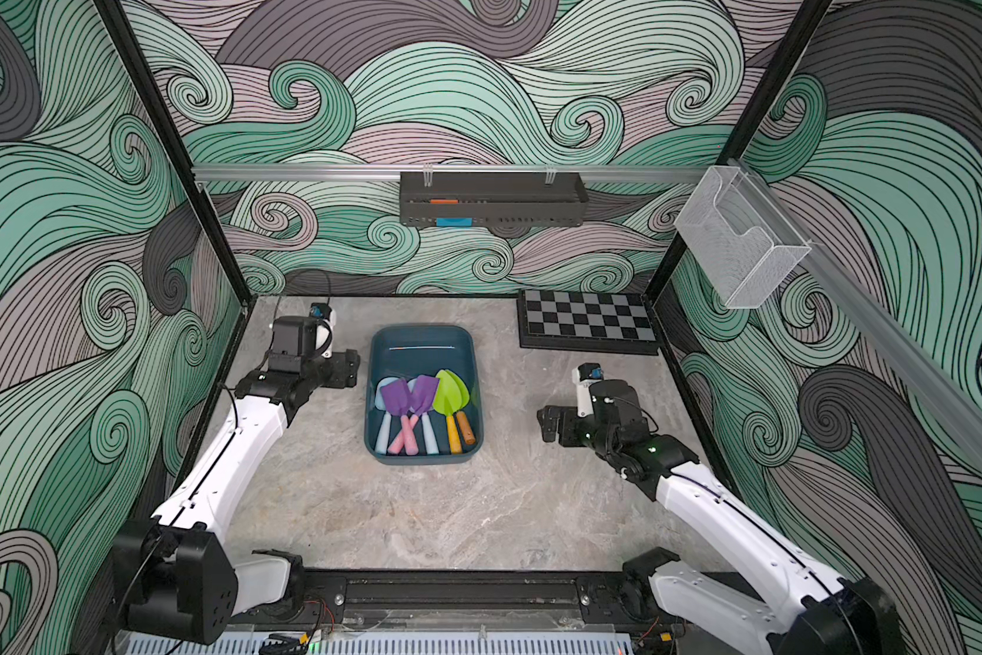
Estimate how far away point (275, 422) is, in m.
0.543
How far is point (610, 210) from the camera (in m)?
1.068
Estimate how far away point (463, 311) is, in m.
1.208
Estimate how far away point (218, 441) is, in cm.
49.5
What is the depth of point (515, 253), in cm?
118.0
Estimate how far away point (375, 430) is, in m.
0.941
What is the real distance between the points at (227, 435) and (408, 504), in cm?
46.9
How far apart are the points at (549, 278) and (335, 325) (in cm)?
71.4
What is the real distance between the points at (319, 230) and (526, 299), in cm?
58.6
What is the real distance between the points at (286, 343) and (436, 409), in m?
0.450
